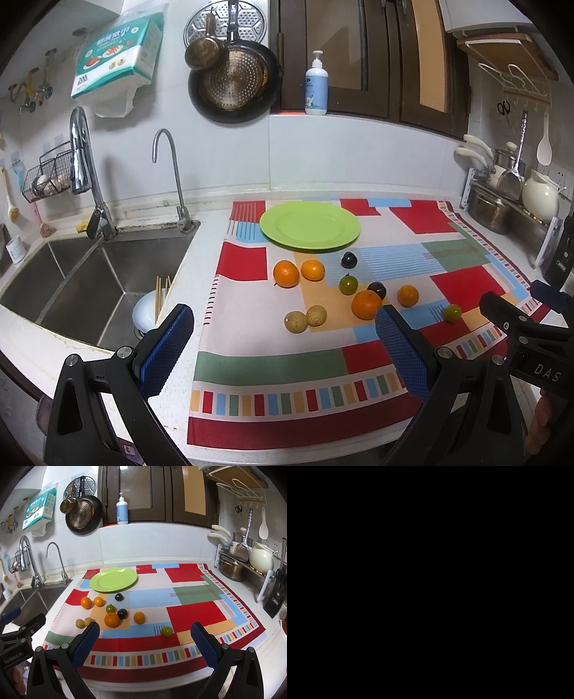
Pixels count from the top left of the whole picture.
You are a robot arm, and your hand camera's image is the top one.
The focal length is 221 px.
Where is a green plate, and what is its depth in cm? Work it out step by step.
Pixel: (309, 224)
Endpoints: (259, 224), (361, 228)
Size in the image = √((361 − 259)² + (228 − 224)²) = 102 px
True size ≈ 21.4 cm
Depth = focal length × true size / size in the image = 221 × 21.4 / 102 = 46.4 cm
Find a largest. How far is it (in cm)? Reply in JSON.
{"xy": [366, 305], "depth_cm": 25.6}
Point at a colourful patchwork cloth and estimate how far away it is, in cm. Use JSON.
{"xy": [287, 362], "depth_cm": 22.1}
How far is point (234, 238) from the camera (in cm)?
42.7
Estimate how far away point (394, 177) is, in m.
0.586
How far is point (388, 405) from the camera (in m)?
0.164
